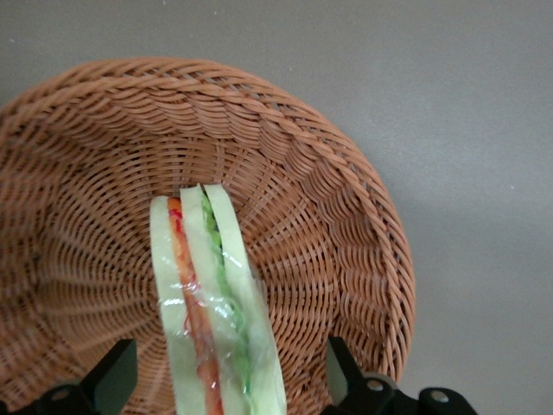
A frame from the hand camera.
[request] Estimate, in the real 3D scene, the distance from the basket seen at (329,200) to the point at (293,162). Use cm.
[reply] 3.3 cm
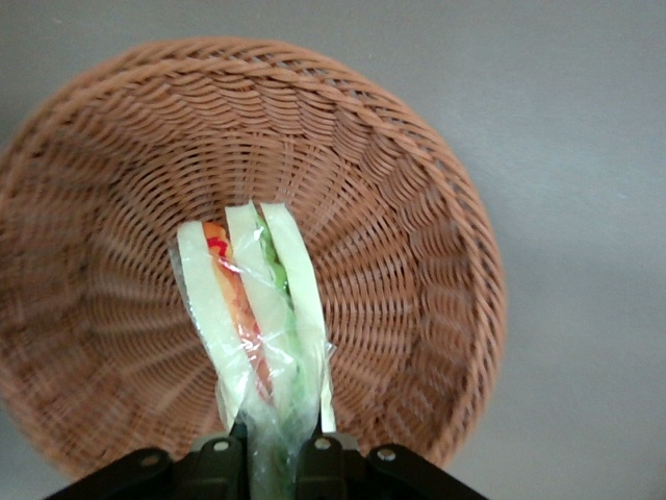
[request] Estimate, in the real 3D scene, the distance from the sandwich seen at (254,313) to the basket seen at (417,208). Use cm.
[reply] 10.9 cm
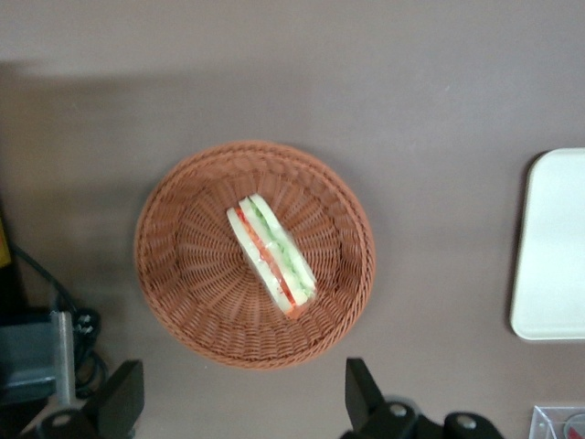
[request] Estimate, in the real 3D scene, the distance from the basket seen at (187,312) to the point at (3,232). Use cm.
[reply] 26.4 cm
